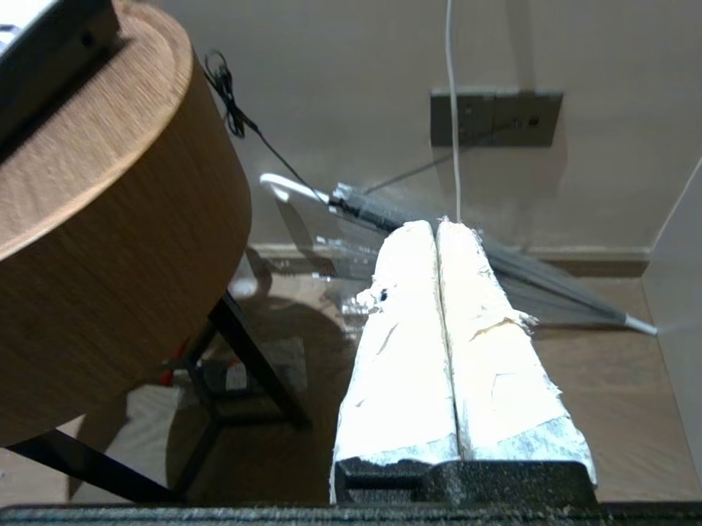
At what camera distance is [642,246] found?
2.650 ft

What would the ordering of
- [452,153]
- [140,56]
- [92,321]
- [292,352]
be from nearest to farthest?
1. [92,321]
2. [140,56]
3. [452,153]
4. [292,352]

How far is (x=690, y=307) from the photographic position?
0.67 meters

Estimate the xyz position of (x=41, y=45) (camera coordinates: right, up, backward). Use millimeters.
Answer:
(-219, 154, -353)

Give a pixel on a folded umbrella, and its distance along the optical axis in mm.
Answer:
(508, 264), 740 mm

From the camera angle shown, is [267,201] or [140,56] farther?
[267,201]

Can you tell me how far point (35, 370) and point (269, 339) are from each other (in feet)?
1.91

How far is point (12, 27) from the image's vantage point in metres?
0.35

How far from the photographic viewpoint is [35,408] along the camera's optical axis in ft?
1.12

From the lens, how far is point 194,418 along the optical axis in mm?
817

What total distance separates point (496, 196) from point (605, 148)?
0.18 meters

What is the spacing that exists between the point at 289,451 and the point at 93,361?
48.4 cm

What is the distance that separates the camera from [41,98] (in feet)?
1.17

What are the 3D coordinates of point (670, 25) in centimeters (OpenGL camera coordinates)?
(36.3, 27.1, -50.2)

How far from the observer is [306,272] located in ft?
3.15

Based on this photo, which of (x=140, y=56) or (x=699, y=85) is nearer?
(x=140, y=56)

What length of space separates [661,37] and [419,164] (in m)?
0.34

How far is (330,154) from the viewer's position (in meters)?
0.72
